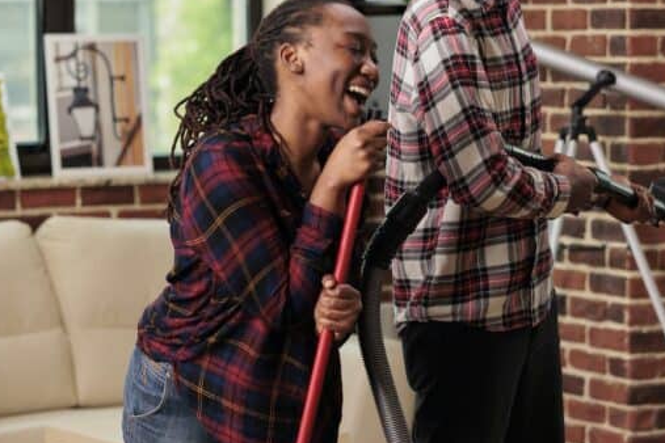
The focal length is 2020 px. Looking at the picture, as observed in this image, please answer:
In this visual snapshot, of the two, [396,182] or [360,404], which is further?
[360,404]

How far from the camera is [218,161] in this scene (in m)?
3.06

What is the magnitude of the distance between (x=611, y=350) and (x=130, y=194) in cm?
163

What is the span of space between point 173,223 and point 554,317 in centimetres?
82

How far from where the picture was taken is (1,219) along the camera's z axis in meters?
6.13

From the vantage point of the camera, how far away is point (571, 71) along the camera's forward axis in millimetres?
5404

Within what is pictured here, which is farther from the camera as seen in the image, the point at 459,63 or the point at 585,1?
the point at 585,1

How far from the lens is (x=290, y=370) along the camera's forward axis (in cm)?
311

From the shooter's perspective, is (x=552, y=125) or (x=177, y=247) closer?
(x=177, y=247)

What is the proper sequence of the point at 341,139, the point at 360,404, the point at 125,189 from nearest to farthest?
the point at 341,139 → the point at 360,404 → the point at 125,189

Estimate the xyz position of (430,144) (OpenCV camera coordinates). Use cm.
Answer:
(16, -13, 331)

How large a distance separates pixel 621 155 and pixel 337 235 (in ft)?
8.68

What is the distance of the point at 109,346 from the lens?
18.6 ft

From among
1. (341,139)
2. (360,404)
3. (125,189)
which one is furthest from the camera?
(125,189)

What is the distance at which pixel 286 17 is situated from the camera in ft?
10.2

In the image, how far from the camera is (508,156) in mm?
3290

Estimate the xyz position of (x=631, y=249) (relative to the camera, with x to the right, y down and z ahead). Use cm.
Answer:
(82, 8, 551)

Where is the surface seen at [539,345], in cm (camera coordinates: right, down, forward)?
(37, 22, 362)

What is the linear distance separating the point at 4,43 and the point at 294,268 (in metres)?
3.48

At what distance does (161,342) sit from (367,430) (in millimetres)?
2218

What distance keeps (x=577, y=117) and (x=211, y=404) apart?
2215 mm

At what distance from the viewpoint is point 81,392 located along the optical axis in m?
5.63

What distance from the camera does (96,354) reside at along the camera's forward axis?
566 cm
